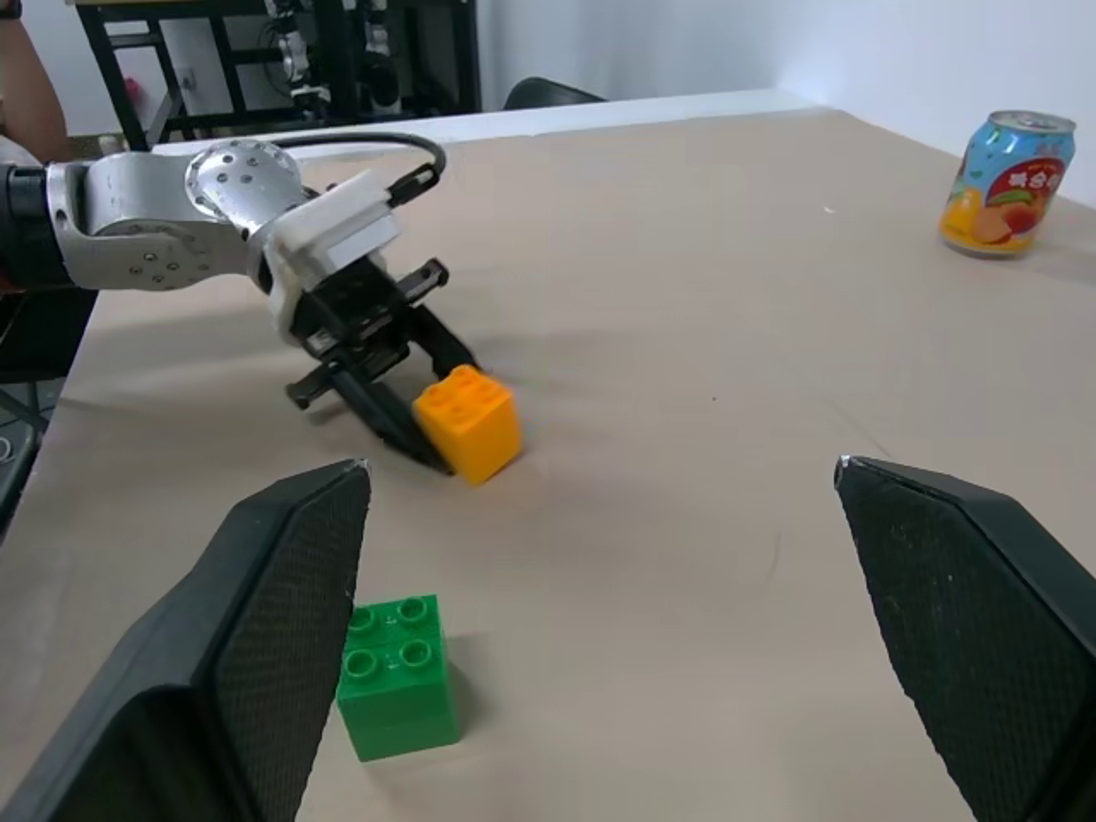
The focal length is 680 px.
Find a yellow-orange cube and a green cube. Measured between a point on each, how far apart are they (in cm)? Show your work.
Yellow-orange cube: pixel (466, 411), depth ≈ 28.9 cm
Green cube: pixel (394, 694), depth ≈ 19.2 cm
Difference in the image plane ≈ 8.1 cm
Depth difference = 28.9 - 19.2 = 9.7 cm
Distance = sqrt(difference in the image plane^2 + depth difference^2) = sqrt(8.1^2 + 9.7^2) = 12.6 cm
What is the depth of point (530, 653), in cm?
23.4
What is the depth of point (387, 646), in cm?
20.2
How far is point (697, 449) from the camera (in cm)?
31.8
